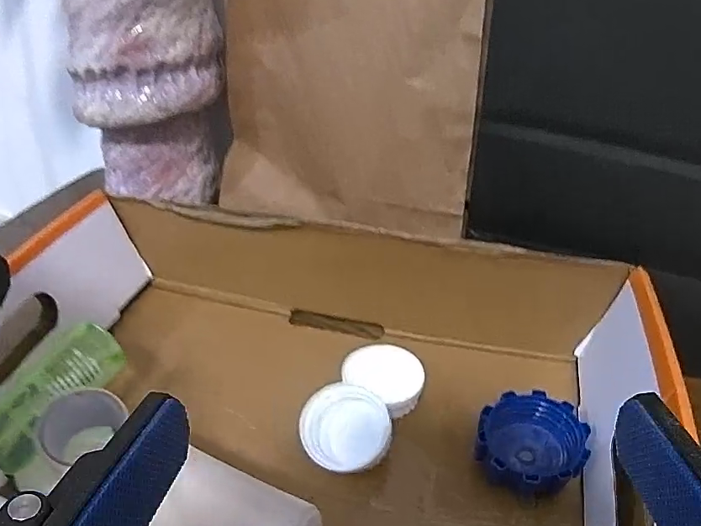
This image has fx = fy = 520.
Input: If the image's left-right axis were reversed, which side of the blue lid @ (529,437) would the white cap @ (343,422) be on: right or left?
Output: right
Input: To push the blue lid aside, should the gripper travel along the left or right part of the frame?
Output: right
